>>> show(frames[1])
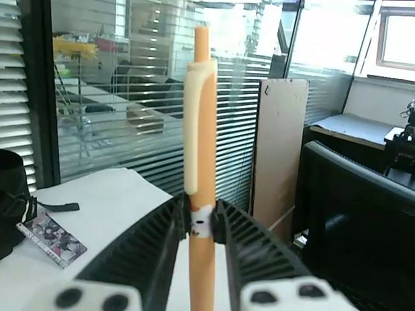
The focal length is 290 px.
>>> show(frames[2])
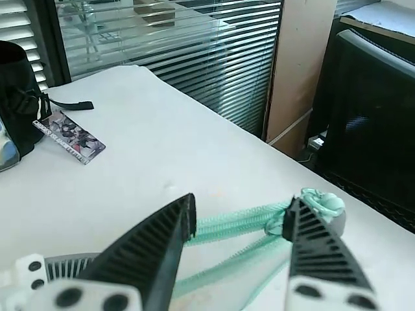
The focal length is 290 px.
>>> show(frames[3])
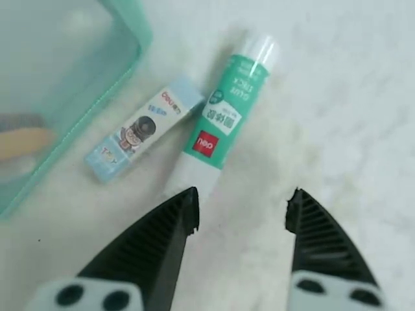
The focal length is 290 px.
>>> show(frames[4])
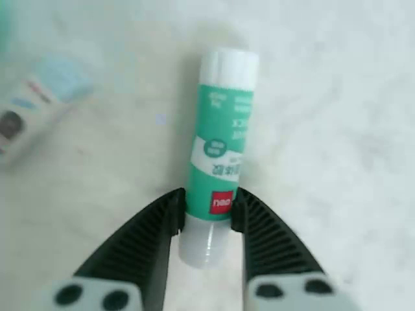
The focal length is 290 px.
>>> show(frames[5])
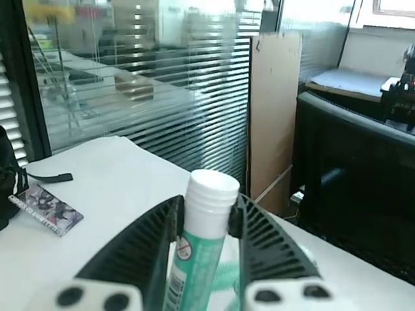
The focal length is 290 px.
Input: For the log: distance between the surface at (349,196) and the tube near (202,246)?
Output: 47.9 centimetres
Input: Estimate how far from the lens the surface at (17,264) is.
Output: 38.4 centimetres
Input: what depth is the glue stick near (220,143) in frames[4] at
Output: 12.1 centimetres
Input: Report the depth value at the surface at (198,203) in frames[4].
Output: 12.4 centimetres
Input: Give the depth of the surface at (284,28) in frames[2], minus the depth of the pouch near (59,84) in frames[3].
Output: 76.6 centimetres
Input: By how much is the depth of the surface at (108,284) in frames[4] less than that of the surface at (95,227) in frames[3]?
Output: 8.2 centimetres
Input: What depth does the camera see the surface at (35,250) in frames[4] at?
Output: 14.6 centimetres
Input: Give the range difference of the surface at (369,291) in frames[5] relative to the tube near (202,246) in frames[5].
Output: 24.9 centimetres
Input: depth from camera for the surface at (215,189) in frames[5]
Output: 12.5 centimetres
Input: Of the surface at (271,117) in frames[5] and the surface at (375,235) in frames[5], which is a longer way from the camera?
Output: the surface at (271,117) in frames[5]
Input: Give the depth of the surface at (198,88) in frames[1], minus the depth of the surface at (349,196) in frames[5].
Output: -42.2 centimetres
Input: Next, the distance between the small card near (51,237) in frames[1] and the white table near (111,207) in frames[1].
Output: 13.9 centimetres
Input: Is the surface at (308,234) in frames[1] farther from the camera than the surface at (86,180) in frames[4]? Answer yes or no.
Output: yes
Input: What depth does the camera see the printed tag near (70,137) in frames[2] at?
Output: 45.6 centimetres
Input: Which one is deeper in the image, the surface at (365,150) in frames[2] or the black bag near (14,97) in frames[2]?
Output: the surface at (365,150) in frames[2]
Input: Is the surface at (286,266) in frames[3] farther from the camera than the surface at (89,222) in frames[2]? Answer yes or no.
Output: no
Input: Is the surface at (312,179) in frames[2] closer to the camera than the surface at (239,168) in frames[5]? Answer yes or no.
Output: yes
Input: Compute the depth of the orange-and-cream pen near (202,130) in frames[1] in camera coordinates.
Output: 12.2 centimetres
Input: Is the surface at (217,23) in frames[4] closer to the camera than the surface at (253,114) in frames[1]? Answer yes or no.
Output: yes
